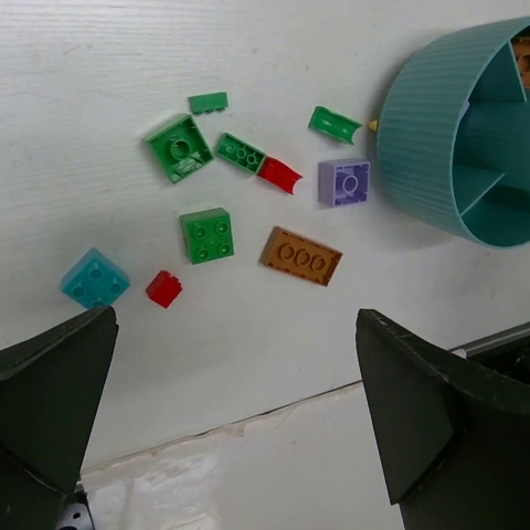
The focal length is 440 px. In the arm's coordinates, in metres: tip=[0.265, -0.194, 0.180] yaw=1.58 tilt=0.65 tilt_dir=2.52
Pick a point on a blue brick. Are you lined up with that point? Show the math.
Blue brick: pixel (94, 282)
Spot straight below the gripper: (140, 210)
Gap right in the image ~ -0.037 m
Gap up in the image ~ -0.040 m
Image right, in the arm's axes = (cos(yaw), sin(yaw)) = (cos(1.58), sin(1.58)) = (-0.009, 1.000)
Image up, in the arm's axes = (-sin(yaw), cos(yaw)) = (-1.000, -0.009)
Move = gap right * image right + gap up * image up = -0.037 * (-0.009, 1.000) + (-0.040) * (-1.000, -0.009) = (0.040, -0.037) m
New position = tip + move = (0.265, -0.194) + (0.040, -0.037) = (0.305, -0.231) m
Distance to move = sqrt(0.040**2 + (-0.037)**2) = 0.054 m
Lined up (within 0.02 m)? 0.054 >= 0.02, so no
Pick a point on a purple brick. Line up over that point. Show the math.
Purple brick: pixel (343, 179)
Spot straight below the gripper: (140, 210)
Gap right in the image ~ 0.147 m
Gap up in the image ~ 0.014 m
Image right, in the arm's axes = (cos(yaw), sin(yaw)) = (cos(1.58), sin(1.58)) = (-0.009, 1.000)
Image up, in the arm's axes = (-sin(yaw), cos(yaw)) = (-1.000, -0.009)
Move = gap right * image right + gap up * image up = 0.147 * (-0.009, 1.000) + 0.014 * (-1.000, -0.009) = (-0.015, 0.147) m
New position = tip + move = (0.265, -0.194) + (-0.015, 0.147) = (0.250, -0.047) m
Distance to move = sqrt((-0.015)**2 + 0.147**2) = 0.148 m
Lined up already (within 0.02 m)? 0.148 >= 0.02, so no
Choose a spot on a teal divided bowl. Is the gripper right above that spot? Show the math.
Teal divided bowl: pixel (486, 157)
Spot straight below the gripper: (140, 210)
Gap right in the image ~ 0.213 m
Gap up in the image ~ 0.034 m
Image right, in the arm's axes = (cos(yaw), sin(yaw)) = (cos(1.58), sin(1.58)) = (-0.009, 1.000)
Image up, in the arm's axes = (-sin(yaw), cos(yaw)) = (-1.000, -0.009)
Move = gap right * image right + gap up * image up = 0.213 * (-0.009, 1.000) + 0.034 * (-1.000, -0.009) = (-0.036, 0.213) m
New position = tip + move = (0.265, -0.194) + (-0.036, 0.213) = (0.229, 0.019) m
Distance to move = sqrt((-0.036)**2 + 0.213**2) = 0.216 m
Lined up (within 0.02 m)? 0.216 >= 0.02, so no
